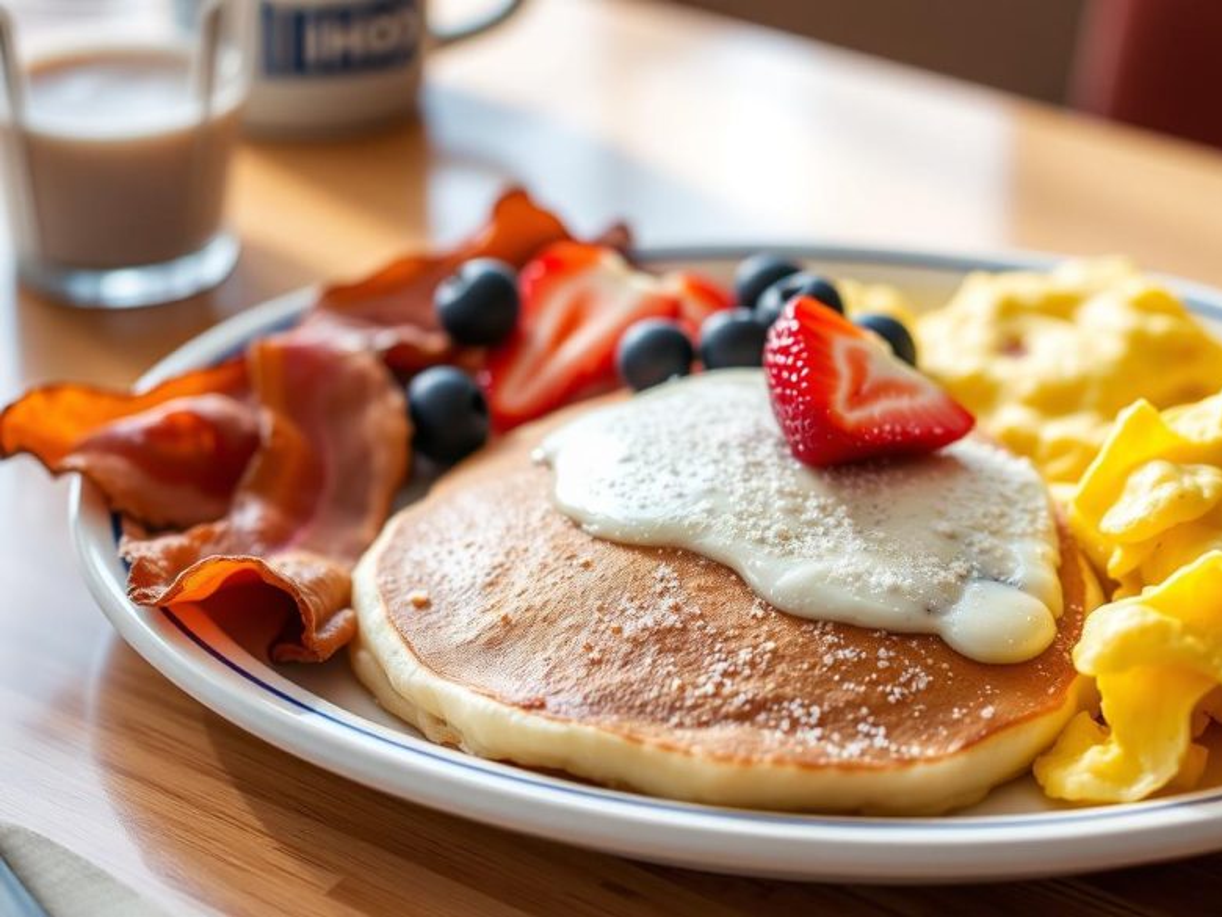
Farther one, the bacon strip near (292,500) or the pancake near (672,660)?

The bacon strip.

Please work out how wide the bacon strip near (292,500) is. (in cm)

Around 2.6 cm.

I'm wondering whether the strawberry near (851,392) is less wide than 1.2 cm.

No.

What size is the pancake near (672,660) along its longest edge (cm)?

Around 10.9 cm.

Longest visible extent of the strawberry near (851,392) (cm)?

Around 3.6 cm.

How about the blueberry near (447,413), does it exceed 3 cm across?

No.

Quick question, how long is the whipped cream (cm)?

Around 8.8 cm.

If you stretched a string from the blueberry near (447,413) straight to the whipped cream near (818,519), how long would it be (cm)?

Around 9.4 cm.

